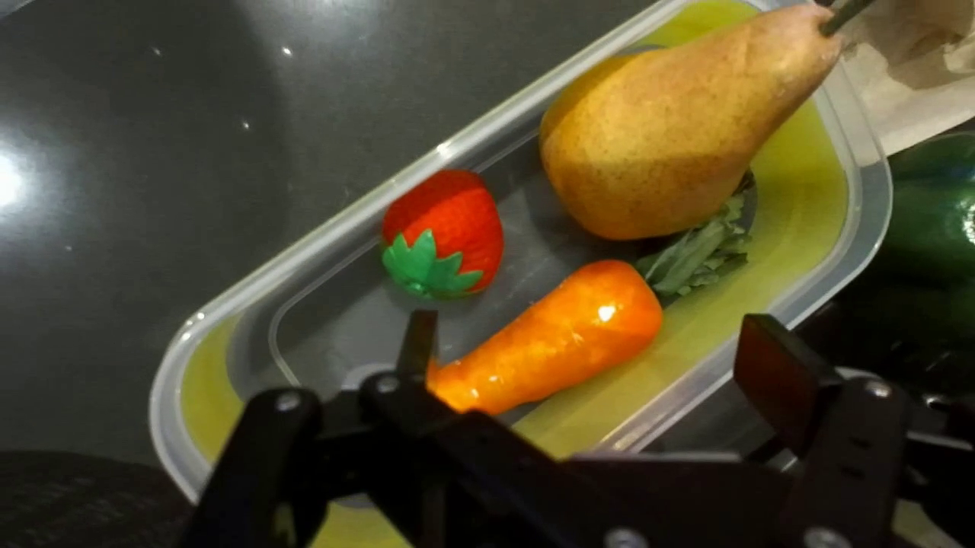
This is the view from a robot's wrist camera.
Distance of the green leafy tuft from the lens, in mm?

Roughly 219 millimeters.

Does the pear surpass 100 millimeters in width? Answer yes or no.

no

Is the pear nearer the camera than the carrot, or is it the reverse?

Closer: the pear

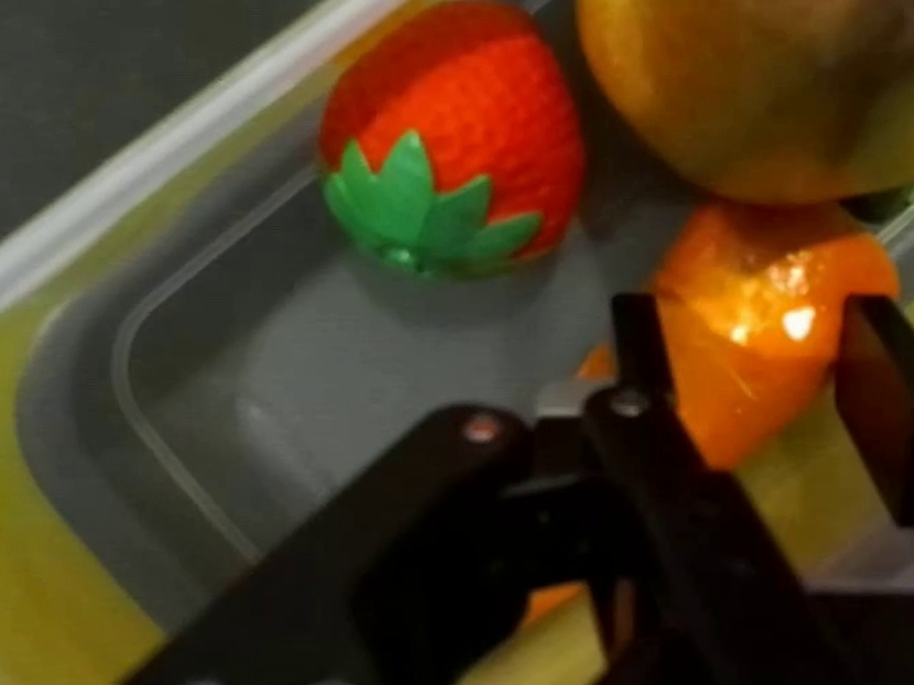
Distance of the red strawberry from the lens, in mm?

Roughly 151 millimeters.

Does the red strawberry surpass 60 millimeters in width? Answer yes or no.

no

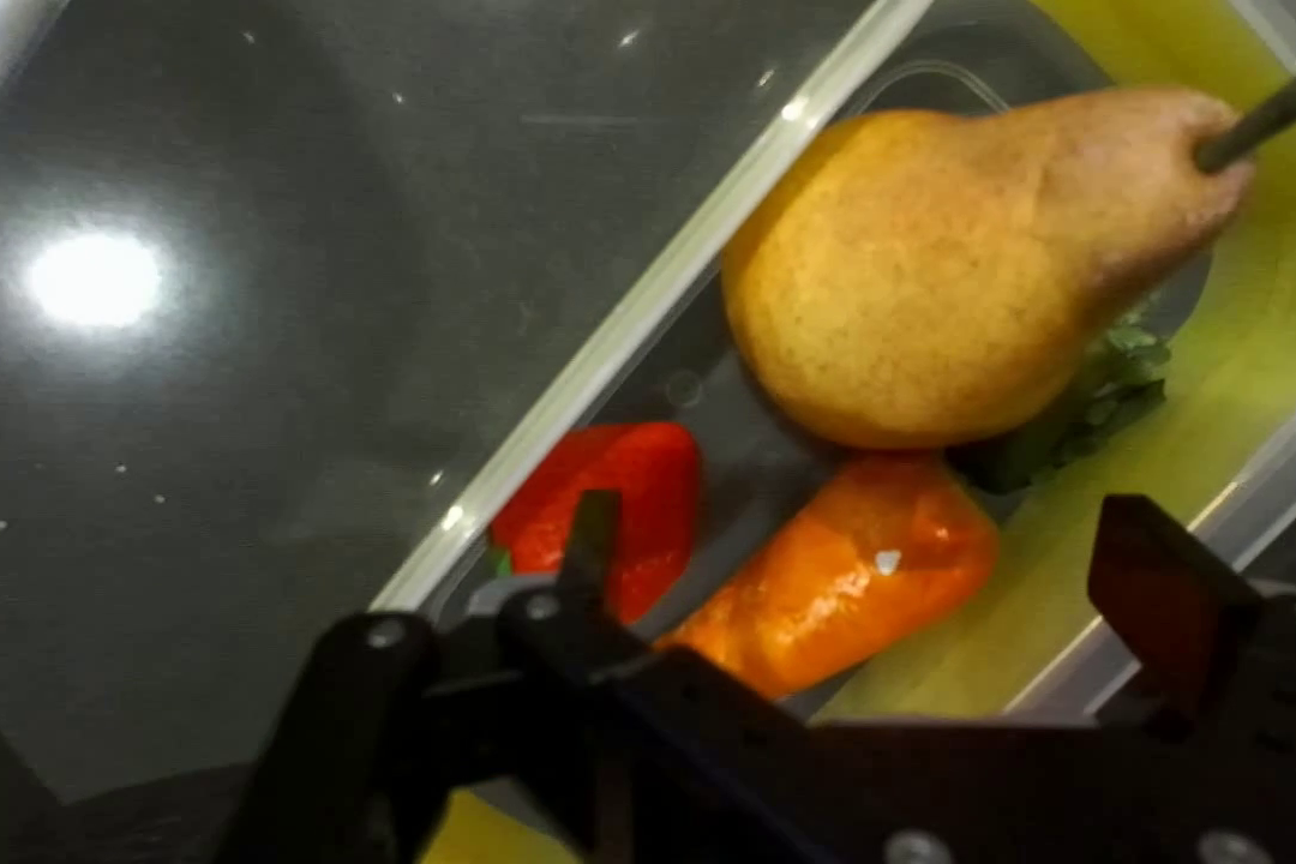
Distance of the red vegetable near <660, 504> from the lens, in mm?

Roughly 200 millimeters.

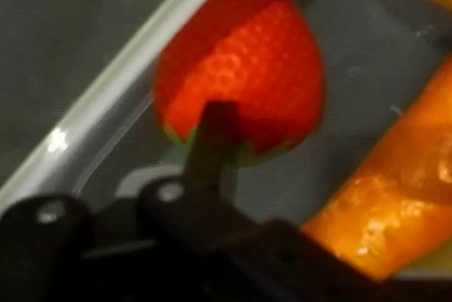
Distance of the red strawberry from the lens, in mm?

Roughly 159 millimeters.

